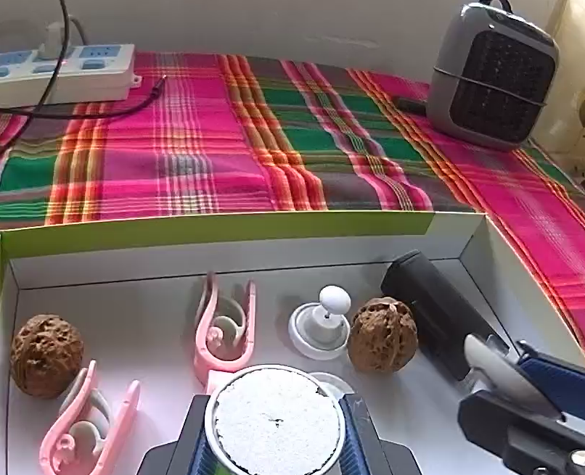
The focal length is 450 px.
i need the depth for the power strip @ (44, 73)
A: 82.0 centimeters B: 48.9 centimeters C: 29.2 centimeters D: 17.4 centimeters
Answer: C: 29.2 centimeters
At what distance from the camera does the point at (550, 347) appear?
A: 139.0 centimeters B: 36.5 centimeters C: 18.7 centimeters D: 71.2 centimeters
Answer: C: 18.7 centimeters
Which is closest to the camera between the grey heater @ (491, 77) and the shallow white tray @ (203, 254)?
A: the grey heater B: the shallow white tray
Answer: B: the shallow white tray
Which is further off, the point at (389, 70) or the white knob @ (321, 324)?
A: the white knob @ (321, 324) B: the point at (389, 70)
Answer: B: the point at (389, 70)
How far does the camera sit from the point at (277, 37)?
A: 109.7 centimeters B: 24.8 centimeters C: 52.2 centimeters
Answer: C: 52.2 centimeters
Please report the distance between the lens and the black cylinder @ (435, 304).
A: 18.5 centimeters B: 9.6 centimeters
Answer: A: 18.5 centimeters
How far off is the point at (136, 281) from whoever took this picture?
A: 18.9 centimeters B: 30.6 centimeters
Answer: A: 18.9 centimeters
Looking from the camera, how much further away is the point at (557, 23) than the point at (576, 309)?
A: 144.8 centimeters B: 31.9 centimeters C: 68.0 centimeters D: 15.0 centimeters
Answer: B: 31.9 centimeters
